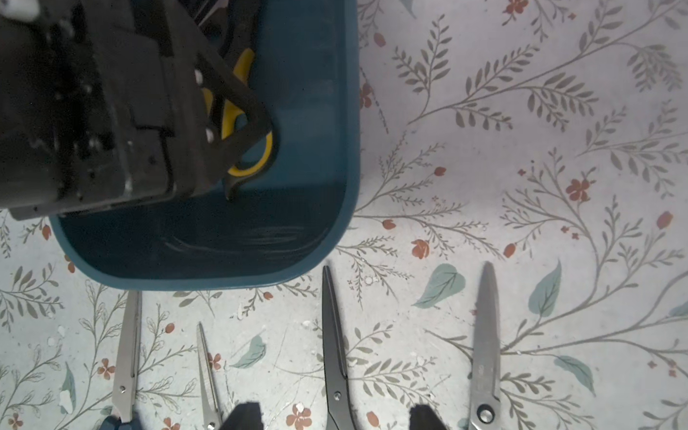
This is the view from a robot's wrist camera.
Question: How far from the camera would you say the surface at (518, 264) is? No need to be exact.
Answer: 0.20 m.

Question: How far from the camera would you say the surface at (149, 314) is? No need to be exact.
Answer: 0.22 m.

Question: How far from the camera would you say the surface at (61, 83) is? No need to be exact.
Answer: 0.11 m.

